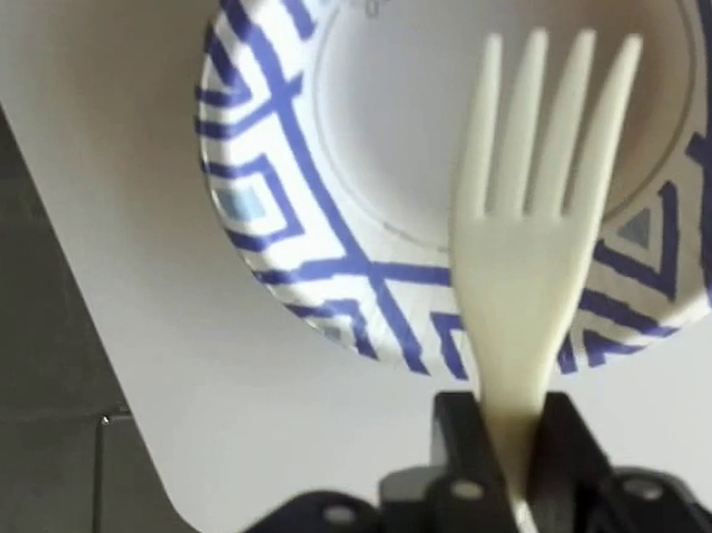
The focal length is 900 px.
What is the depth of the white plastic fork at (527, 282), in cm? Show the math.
True span: about 2.4 cm
Edges: (451, 267), (579, 293)
Apparent span = sqrt((579 - 451)^2 + (293 - 267)^2) = 131 px
Distance from the camera = focal length * true span / apparent span = 900 * 2.4 / 131 = 16.5 cm
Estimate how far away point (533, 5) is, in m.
0.23
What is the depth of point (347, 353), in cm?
32.0
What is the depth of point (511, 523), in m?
0.12
